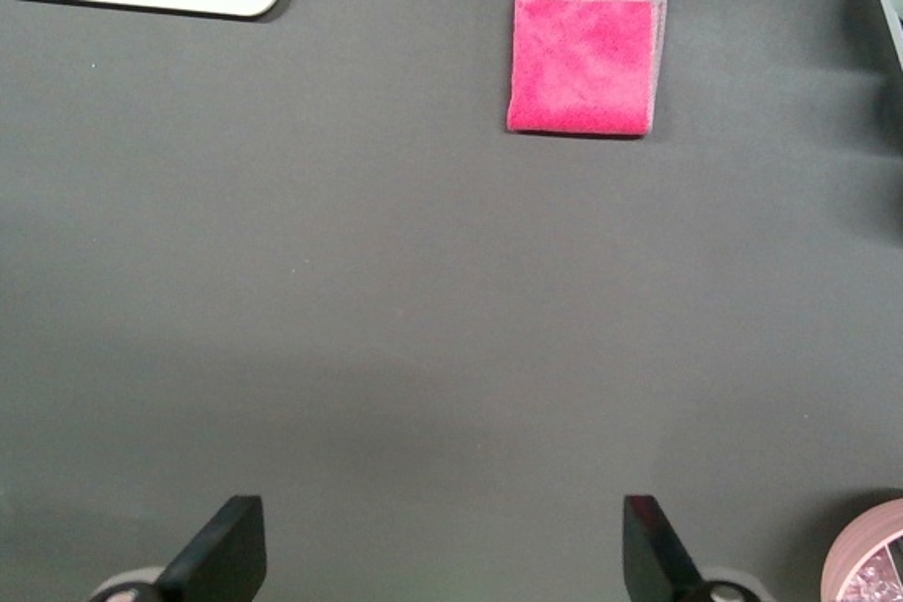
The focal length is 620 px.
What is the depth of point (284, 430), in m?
0.623
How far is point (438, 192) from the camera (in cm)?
55.9
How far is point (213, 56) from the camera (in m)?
0.567
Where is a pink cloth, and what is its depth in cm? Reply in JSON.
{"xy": [585, 37], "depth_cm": 50.3}
